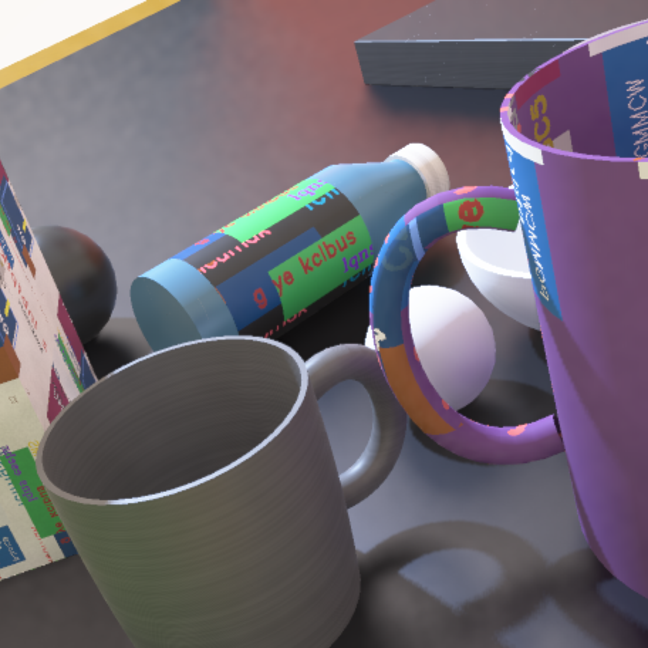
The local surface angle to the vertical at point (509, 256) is 34°.
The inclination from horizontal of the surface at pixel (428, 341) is 52°.
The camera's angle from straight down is 63°.
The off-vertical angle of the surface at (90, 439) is 0°.
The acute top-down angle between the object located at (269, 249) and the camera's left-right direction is 42°.
